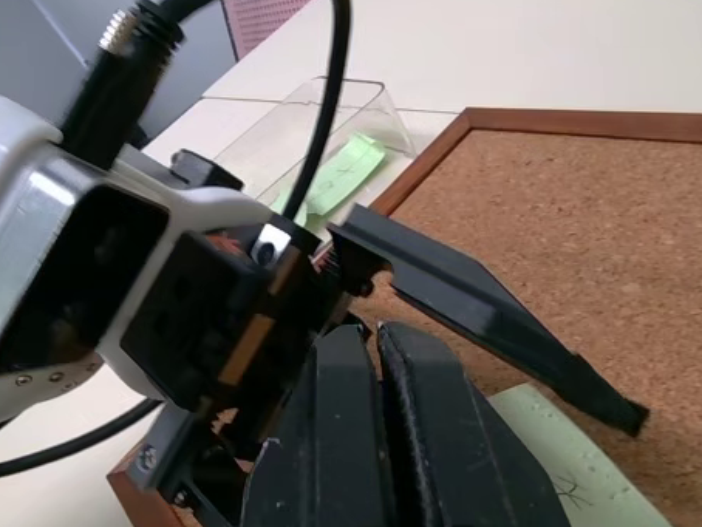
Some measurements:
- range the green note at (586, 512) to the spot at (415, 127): 29.3 cm
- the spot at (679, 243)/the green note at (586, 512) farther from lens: the spot at (679, 243)
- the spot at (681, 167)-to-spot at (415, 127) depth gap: 15.4 cm
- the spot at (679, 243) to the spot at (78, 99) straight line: 21.0 cm
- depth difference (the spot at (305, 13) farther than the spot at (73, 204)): 65.4 cm
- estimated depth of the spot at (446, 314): 14.6 cm
